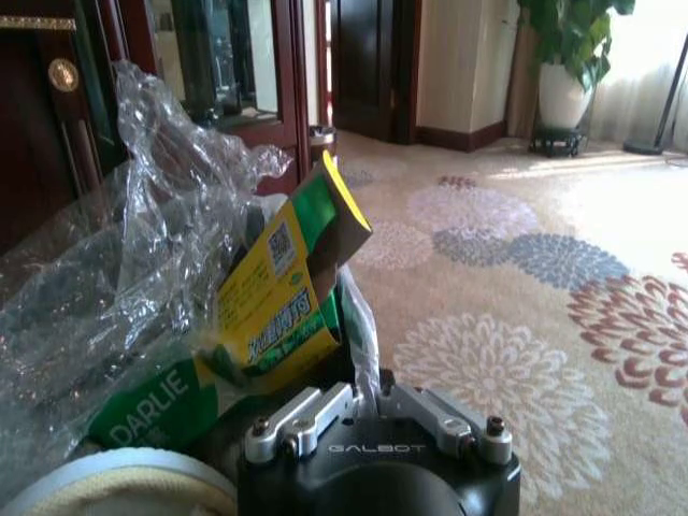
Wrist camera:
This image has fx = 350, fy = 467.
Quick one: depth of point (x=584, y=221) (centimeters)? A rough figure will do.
144 centimeters.
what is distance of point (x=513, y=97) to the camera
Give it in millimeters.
2643 millimeters.
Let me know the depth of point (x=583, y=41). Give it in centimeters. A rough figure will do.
194 centimeters.
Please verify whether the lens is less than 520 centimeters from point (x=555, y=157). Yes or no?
Yes.
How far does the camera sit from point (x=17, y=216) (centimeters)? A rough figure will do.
64 centimeters.
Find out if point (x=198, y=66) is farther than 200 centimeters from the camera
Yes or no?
No.
